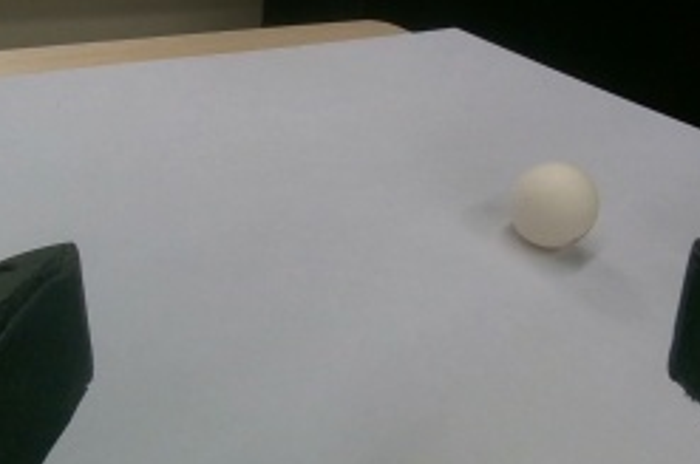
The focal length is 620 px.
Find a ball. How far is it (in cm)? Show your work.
Position in the image: (551, 205)
Edge pixels: (511, 206), (599, 206)
Size in pixels = 599 - 511 = 88 px
True size ≈ 3.8 cm
Depth = focal length × true size / size in pixels = 620 × 3.8 / 88 = 26.8 cm
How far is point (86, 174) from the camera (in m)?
0.287
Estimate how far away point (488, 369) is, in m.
0.220
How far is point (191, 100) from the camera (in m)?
0.371
